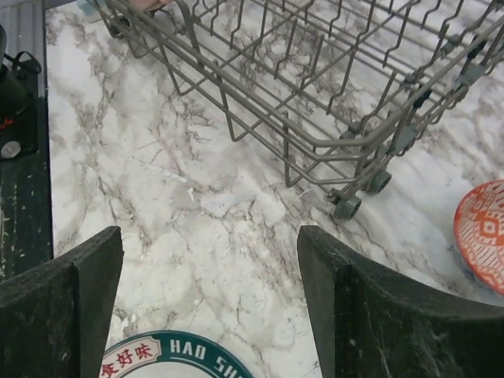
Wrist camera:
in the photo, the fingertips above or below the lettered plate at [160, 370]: Above.
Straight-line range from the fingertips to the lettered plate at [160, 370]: 25 cm.
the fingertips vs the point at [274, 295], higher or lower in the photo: Higher.
